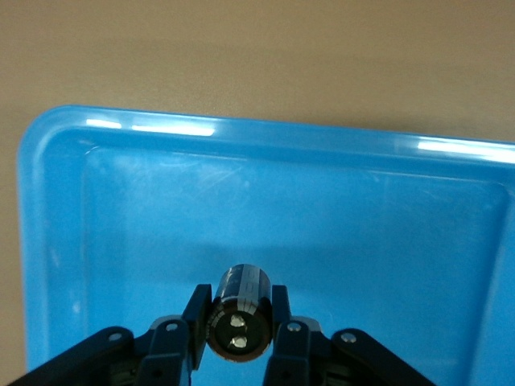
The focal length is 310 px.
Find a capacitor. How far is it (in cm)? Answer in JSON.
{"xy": [240, 319], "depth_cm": 13.4}
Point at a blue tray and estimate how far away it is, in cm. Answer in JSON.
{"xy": [385, 232], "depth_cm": 21.2}
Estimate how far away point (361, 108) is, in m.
0.199
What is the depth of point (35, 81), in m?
0.202
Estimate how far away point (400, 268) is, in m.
0.216
